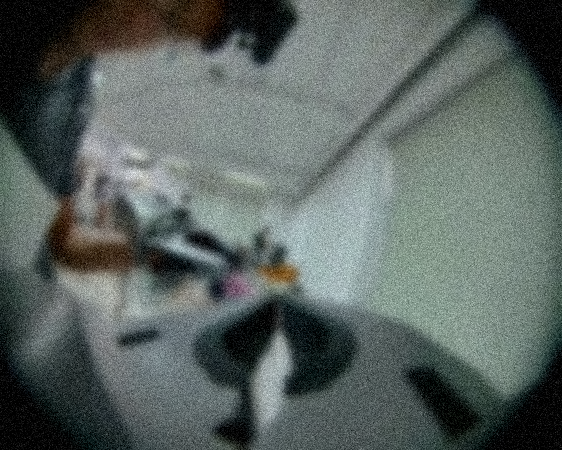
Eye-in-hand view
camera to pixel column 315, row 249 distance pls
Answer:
approx. 1.85 m
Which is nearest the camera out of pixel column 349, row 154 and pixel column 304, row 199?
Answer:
pixel column 349, row 154
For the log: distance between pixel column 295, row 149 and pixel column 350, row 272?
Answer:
approx. 2.15 m
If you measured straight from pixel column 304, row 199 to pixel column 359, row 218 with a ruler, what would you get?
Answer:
approx. 2.57 m
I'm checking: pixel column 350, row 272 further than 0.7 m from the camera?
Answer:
yes
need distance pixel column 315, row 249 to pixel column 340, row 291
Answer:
approx. 0.86 m
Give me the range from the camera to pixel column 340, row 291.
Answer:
approx. 1.01 m
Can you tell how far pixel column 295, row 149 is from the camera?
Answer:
approx. 2.21 m
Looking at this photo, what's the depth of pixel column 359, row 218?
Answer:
approx. 1.07 m
